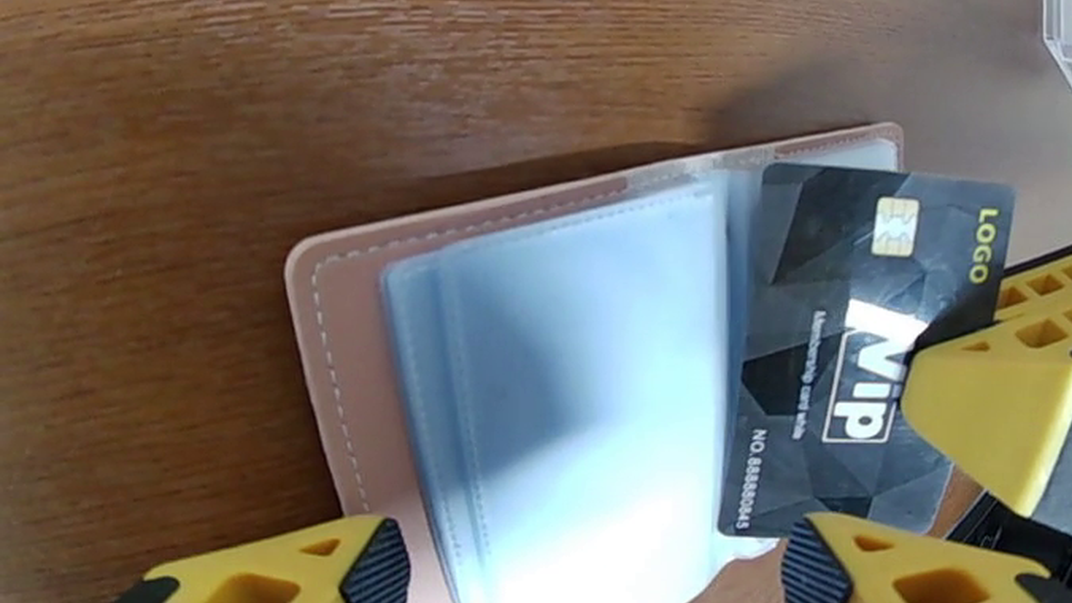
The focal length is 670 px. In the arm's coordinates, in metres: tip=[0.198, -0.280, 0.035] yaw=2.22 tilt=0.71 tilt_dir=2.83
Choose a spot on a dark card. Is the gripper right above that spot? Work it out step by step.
Dark card: at (826, 345)
Where the gripper would land: (540, 483)
Gap right in the picture ≈ 0.053 m
Gap up in the picture ≈ 0.020 m
Picture right, in the arm's axes = (cos(yaw), sin(yaw)) = (cos(2.22), sin(2.22)) = (-0.605, 0.797)
Picture up, in the arm's axes = (-sin(yaw), cos(yaw)) = (-0.797, -0.605)
Move = gap right × picture right + gap up × picture up = 0.053 × (-0.605, 0.797) + 0.020 × (-0.797, -0.605) = (-0.048, 0.030) m
Target = tip + move = (0.198, -0.280) + (-0.048, 0.030) = (0.150, -0.250) m
Distance to move = √((-0.048)² + 0.030²) = 0.057 m
Lined up (within 0.02 m)? 0.057 ≥ 0.02, so no
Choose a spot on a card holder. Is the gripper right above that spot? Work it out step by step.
Card holder: at (335, 345)
Where the gripper would land: (540, 483)
Gap right in the picture ≈ -0.033 m
Gap up in the picture ≈ 0.030 m
Picture right, in the arm's axes = (cos(yaw), sin(yaw)) = (cos(2.22), sin(2.22)) = (-0.605, 0.797)
Picture up, in the arm's axes = (-sin(yaw), cos(yaw)) = (-0.797, -0.605)
Move = gap right × picture right + gap up × picture up = -0.033 × (-0.605, 0.797) + 0.030 × (-0.797, -0.605) = (-0.004, -0.044) m
Target = tip + move = (0.198, -0.280) + (-0.004, -0.044) = (0.194, -0.324) m
Distance to move = √((-0.004)² + (-0.044)²) = 0.044 m
Lined up (within 0.02 m)? 0.044 ≥ 0.02, so no
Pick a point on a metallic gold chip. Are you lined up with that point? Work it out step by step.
Metallic gold chip: at (899, 227)
Where the gripper would land: (540, 483)
Gap right in the picture ≈ 0.060 m
Gap up in the picture ≈ 0.042 m
Picture right, in the arm's axes = (cos(yaw), sin(yaw)) = (cos(2.22), sin(2.22)) = (-0.605, 0.797)
Picture up, in the arm's axes = (-sin(yaw), cos(yaw)) = (-0.797, -0.605)
Move = gap right × picture right + gap up × picture up = 0.060 × (-0.605, 0.797) + 0.042 × (-0.797, -0.605) = (-0.070, 0.022) m
Target = tip + move = (0.198, -0.280) + (-0.070, 0.022) = (0.128, -0.258) m
Distance to move = √((-0.070)² + 0.022²) = 0.073 m
Lined up (within 0.02 m)? 0.073 ≥ 0.02, so no
